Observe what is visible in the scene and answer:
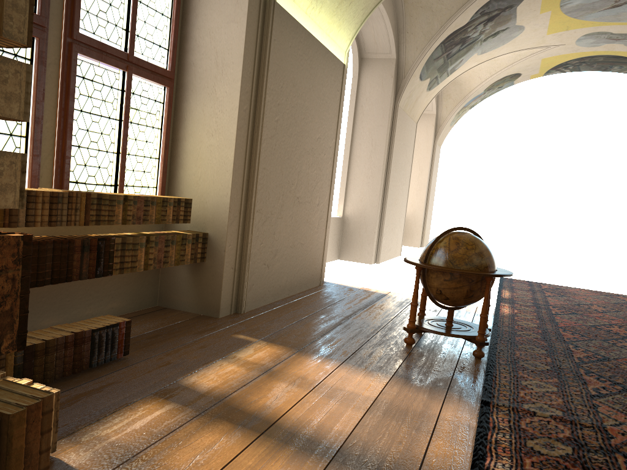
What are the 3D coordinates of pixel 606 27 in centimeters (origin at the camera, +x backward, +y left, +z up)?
(-1613, -870, 648)

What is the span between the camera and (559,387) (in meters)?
5.30

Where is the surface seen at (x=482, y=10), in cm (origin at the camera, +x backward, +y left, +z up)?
(-1308, -408, 568)

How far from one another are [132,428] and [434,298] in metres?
3.97

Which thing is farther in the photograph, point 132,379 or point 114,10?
point 114,10

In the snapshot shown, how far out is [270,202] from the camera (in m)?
7.44

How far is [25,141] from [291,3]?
4058 mm

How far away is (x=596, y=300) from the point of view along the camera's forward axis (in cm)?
1181

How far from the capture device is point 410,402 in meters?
4.54

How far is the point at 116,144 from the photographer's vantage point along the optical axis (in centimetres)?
586

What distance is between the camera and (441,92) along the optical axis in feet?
67.4

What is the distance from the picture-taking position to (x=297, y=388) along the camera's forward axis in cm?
458

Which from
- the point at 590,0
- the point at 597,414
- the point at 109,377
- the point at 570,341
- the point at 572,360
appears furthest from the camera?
the point at 590,0

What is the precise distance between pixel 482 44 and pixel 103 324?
1428cm

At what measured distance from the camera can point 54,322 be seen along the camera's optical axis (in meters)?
5.39

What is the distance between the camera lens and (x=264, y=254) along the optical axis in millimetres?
7500

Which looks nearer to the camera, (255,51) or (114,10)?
(114,10)

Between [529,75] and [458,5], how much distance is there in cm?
988

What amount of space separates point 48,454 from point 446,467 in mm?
2321

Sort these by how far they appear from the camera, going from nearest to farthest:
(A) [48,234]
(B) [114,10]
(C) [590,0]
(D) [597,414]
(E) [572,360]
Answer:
1. (D) [597,414]
2. (A) [48,234]
3. (B) [114,10]
4. (E) [572,360]
5. (C) [590,0]

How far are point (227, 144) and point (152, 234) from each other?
1477mm

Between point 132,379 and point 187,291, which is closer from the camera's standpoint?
point 132,379

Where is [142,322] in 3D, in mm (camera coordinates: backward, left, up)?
(-6103, 1924, -866)
